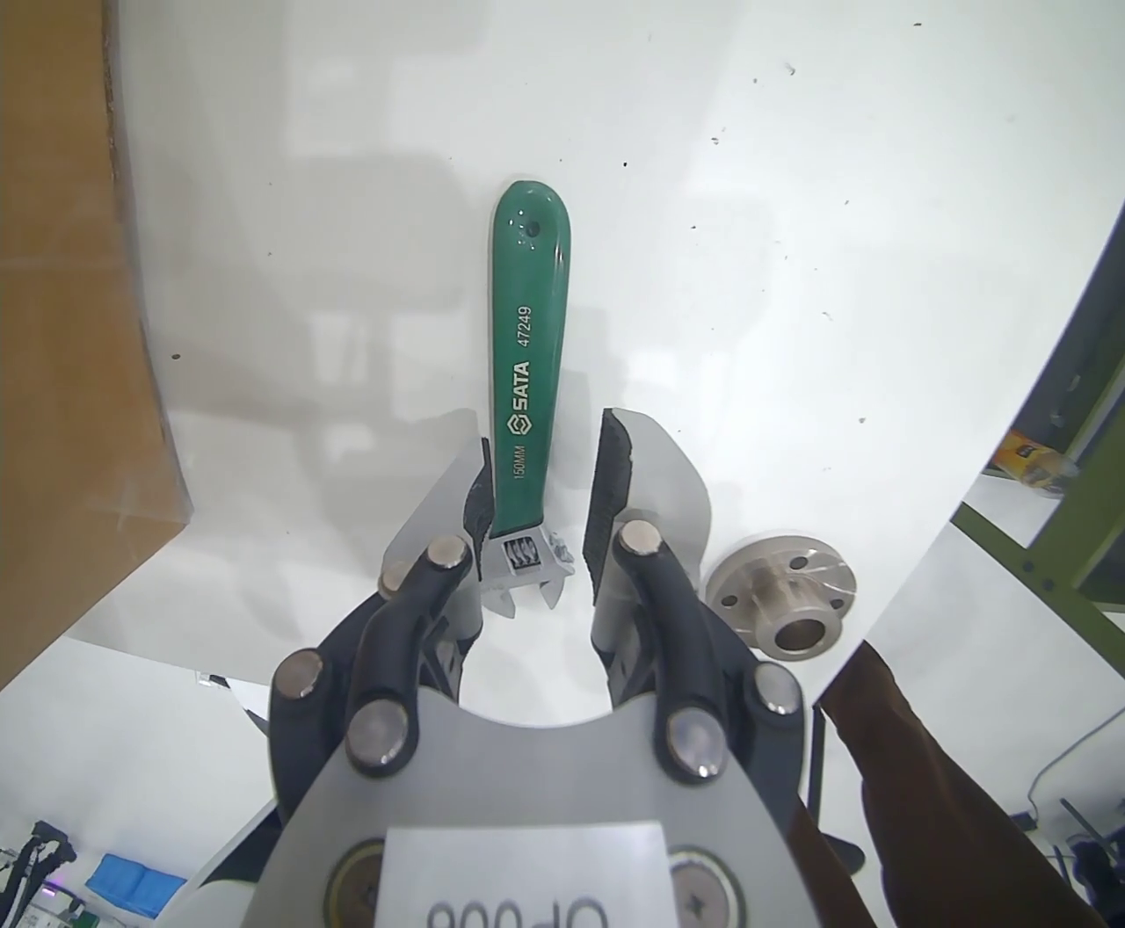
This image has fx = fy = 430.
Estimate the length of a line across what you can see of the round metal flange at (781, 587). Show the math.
Actual span ≈ 5.3 cm
Opposite edges: (741, 547), (836, 642)
Span in the image = √((836 − 741)² + (642 − 547)²) = 134 px
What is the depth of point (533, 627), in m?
0.19
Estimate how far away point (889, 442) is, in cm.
13.6
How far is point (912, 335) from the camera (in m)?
0.12
